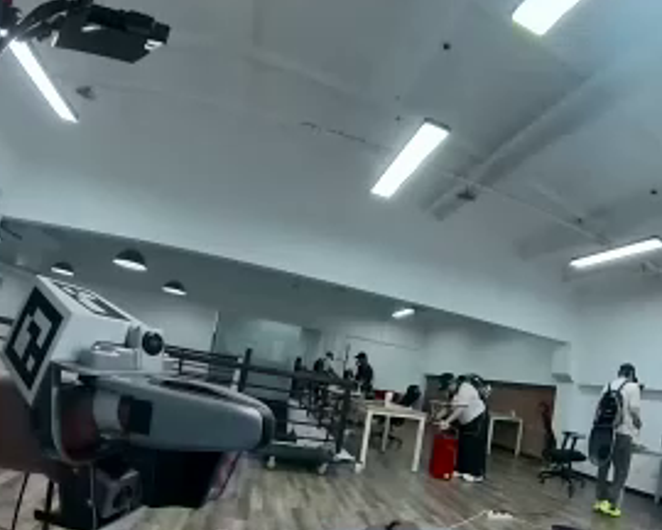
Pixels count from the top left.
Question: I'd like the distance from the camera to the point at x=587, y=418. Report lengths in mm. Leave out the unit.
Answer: 4342

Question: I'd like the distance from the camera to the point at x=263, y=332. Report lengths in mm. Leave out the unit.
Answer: 5490

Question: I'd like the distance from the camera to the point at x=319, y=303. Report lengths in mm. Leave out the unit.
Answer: 5682

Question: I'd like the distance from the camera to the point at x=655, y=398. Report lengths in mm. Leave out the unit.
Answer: 3494

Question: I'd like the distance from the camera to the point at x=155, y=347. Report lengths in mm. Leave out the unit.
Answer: 252

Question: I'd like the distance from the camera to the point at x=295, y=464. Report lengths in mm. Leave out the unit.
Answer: 3665

